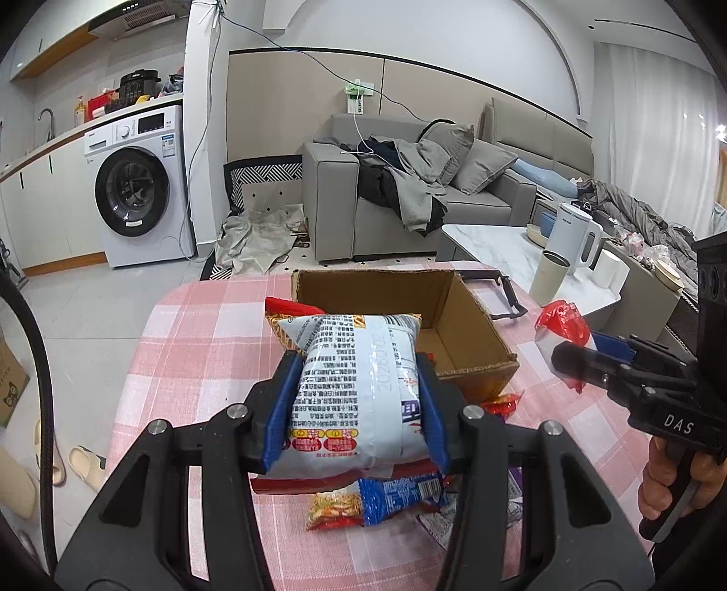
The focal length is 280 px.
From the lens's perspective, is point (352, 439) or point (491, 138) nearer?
point (352, 439)

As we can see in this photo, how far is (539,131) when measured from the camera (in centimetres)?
216.7

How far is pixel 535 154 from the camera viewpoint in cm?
226.4

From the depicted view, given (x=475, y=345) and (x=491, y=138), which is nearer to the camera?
(x=475, y=345)

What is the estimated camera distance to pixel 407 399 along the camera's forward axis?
9.1 cm

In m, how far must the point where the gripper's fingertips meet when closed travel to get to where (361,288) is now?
0.27

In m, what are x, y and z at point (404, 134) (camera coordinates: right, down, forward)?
(0.378, -1.186, 1.938)

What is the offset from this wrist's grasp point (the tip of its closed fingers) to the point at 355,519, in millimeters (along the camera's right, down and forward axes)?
(0, 190, 69)

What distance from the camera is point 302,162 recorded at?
80.05 inches

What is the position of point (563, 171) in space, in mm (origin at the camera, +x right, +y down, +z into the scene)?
(2448, -1362, 2422)

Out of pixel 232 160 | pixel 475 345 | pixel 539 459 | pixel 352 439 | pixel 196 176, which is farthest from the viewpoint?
pixel 232 160

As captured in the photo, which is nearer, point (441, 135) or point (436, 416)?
point (436, 416)

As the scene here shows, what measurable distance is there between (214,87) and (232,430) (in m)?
1.95

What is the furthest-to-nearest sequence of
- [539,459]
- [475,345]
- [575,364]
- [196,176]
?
1. [196,176]
2. [475,345]
3. [575,364]
4. [539,459]

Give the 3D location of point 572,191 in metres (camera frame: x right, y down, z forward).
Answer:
(2.136, -0.934, 2.023)

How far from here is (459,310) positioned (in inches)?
15.10

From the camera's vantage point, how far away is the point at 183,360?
37.4 cm

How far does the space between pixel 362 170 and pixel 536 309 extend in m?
1.24

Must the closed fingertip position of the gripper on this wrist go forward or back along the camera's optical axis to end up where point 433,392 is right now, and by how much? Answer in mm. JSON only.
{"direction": "back", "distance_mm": 44}

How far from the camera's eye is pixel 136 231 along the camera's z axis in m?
1.38

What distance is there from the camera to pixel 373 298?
0.40 m

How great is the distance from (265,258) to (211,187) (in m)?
0.60

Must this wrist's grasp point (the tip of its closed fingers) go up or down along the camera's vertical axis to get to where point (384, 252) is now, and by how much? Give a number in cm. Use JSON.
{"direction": "up", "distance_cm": 24.7}

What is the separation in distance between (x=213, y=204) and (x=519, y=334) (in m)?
1.81

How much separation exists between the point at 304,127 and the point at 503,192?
1614 millimetres

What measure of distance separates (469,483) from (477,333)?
1.025 ft

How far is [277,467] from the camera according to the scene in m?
0.08
